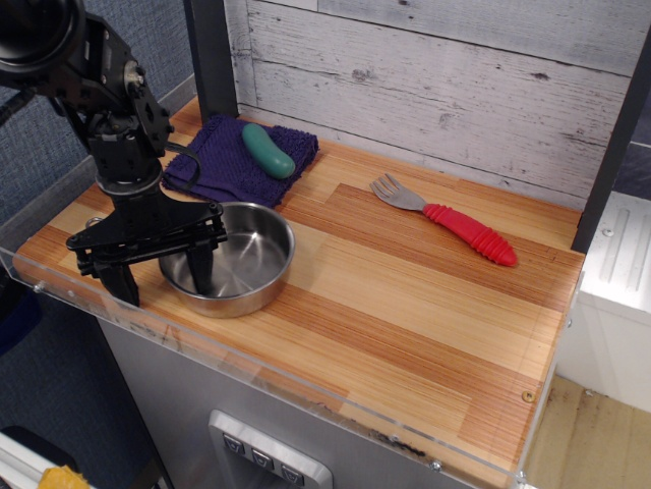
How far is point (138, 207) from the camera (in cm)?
38.8
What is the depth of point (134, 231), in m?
0.400
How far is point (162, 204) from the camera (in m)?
0.394
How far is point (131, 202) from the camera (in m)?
0.384
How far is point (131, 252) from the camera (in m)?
0.423
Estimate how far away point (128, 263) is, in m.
0.424
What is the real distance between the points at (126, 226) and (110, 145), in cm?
6.1
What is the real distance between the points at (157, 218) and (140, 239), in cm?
1.9
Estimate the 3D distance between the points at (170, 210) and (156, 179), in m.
0.051
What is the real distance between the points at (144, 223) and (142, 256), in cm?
3.4
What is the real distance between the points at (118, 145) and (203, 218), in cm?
8.2
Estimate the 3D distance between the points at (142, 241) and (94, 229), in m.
0.037
